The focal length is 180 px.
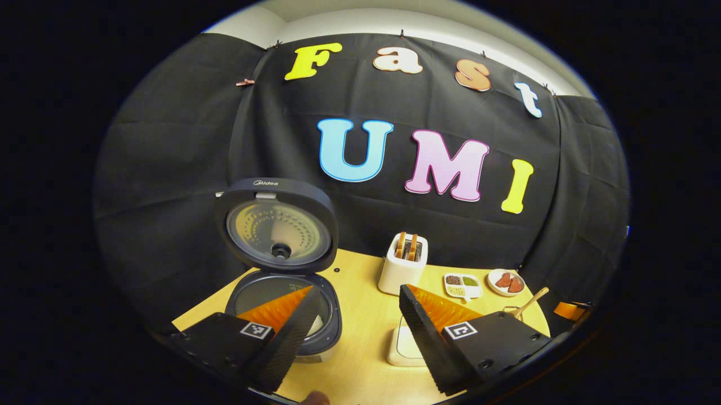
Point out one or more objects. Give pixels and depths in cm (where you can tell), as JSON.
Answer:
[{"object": "shallow white container", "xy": [401, 344]}, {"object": "dark rice cooker", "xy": [259, 291], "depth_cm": 31.3}]

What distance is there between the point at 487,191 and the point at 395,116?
54.7 centimetres

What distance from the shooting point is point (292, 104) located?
71.2 centimetres

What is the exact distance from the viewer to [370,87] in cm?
63.3

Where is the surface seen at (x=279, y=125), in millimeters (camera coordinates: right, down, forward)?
(-403, -452, 747)

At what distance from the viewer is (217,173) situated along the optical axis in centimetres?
70.2

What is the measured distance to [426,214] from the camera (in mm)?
731

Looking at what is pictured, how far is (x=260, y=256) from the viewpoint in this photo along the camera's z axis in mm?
340

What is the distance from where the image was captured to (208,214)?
670mm

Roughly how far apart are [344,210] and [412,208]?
0.294 m

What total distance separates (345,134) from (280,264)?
61.5cm

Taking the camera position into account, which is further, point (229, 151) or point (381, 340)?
point (229, 151)

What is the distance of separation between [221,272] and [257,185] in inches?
36.96

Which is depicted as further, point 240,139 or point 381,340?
point 240,139

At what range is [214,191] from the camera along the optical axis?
703 mm

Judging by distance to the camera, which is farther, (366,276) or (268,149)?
(268,149)

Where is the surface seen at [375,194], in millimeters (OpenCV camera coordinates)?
(63, -52, 748)

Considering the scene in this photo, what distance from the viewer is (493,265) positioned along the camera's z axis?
717 mm
